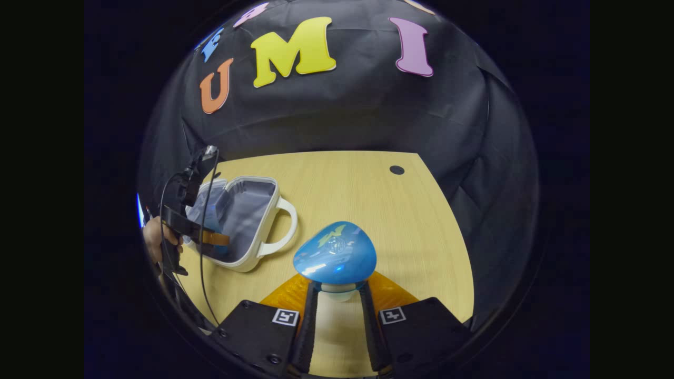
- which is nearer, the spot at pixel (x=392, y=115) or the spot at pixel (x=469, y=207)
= spot at pixel (x=392, y=115)
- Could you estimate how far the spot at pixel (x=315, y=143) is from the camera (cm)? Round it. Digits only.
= 72
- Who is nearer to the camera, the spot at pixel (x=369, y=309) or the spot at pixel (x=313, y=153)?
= spot at pixel (x=369, y=309)
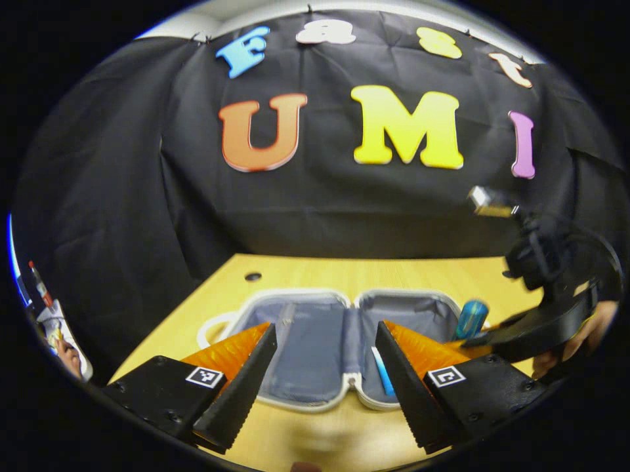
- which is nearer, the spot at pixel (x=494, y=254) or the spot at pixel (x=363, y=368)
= spot at pixel (x=363, y=368)
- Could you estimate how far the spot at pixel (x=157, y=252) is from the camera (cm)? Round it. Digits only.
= 60
